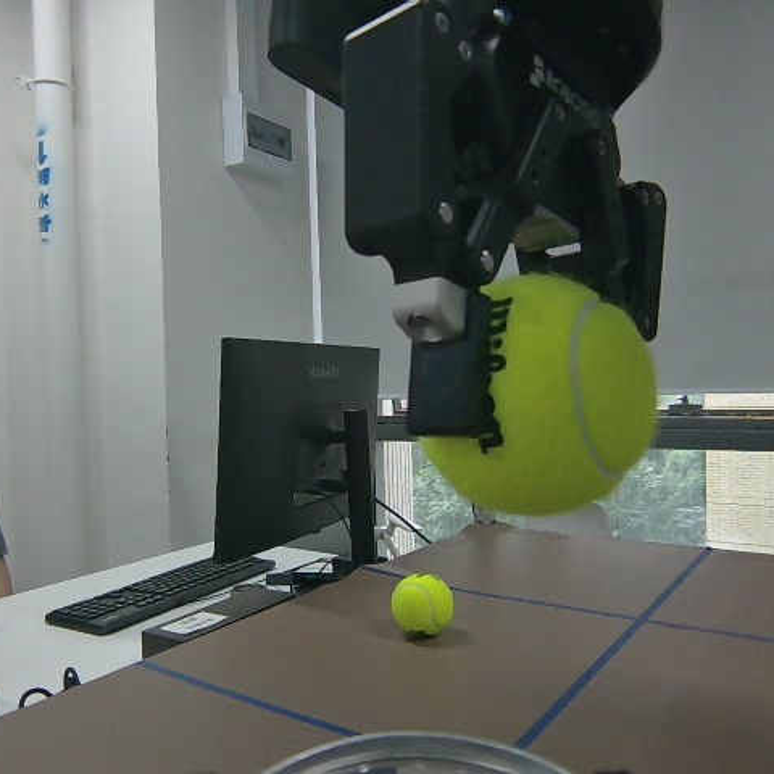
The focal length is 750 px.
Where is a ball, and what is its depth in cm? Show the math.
Location: (579, 402)
Edges: (505, 511), (598, 297)
Span in pixels = √((598 − 505)² + (511 − 297)²) = 233 px
Actual span ≈ 7.4 cm
Distance = focal length × actual span ÷ span in pixels = 750 × 7.4 ÷ 233 = 23.8 cm
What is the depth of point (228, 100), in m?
2.625
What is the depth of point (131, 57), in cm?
241.0
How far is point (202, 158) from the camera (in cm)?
253.3
